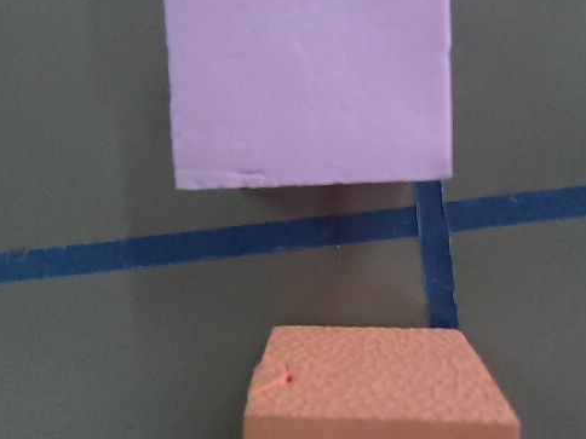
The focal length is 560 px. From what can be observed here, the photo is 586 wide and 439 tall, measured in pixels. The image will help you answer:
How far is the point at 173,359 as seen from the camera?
18.4cm

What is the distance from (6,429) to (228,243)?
96 millimetres

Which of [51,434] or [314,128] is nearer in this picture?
[314,128]

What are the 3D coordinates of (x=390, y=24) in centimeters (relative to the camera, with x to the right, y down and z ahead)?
(2.1, -4.1, 11.8)

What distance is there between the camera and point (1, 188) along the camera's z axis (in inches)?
7.22

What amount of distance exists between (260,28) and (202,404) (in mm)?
121

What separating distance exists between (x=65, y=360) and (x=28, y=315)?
1.9 cm

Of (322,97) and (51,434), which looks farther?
(51,434)

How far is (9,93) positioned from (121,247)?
0.195 feet

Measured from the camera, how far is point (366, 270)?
0.176m

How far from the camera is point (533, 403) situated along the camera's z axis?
0.576 feet

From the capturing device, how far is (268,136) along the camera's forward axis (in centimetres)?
12.2

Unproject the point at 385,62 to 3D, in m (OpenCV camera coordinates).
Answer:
(0.020, -0.034, 0.119)

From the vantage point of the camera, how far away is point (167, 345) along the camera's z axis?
7.22 inches

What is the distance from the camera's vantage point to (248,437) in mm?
122

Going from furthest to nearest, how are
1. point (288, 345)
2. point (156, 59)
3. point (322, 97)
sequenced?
point (156, 59) > point (288, 345) > point (322, 97)

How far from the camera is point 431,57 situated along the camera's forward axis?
0.118 m

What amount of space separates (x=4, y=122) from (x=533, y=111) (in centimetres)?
16.5

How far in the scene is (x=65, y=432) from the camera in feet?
0.619

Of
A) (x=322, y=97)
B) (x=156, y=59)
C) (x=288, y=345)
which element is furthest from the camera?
(x=156, y=59)

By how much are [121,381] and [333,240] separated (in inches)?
3.24

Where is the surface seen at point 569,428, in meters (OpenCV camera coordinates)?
(0.088, 0.067, 0.175)

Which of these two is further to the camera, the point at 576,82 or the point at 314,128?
the point at 576,82
